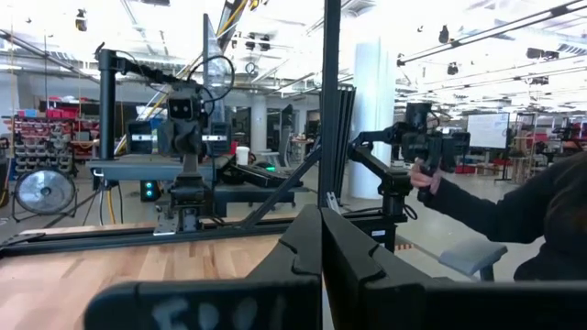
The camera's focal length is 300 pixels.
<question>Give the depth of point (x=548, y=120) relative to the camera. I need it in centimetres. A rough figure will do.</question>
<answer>403</answer>
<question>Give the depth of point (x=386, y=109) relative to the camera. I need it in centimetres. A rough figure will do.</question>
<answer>345</answer>
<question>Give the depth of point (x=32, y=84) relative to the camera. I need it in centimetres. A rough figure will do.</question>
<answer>345</answer>
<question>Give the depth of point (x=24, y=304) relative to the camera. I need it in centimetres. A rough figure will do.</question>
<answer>36</answer>
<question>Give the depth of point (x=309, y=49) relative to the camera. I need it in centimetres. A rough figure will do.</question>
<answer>390</answer>
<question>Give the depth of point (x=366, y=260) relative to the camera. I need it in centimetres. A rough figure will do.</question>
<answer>7</answer>
